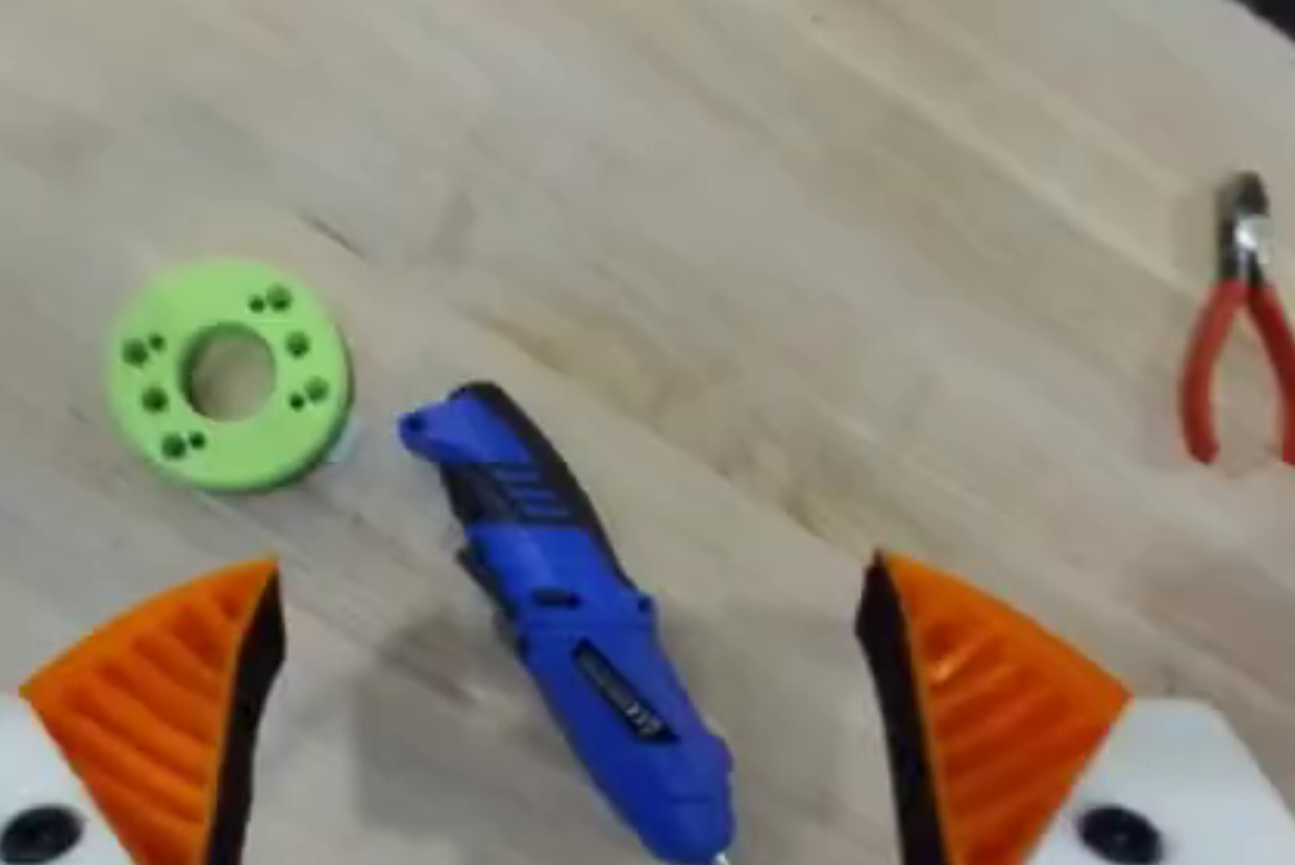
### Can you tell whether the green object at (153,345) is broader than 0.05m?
yep

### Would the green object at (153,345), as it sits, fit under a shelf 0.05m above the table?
yep

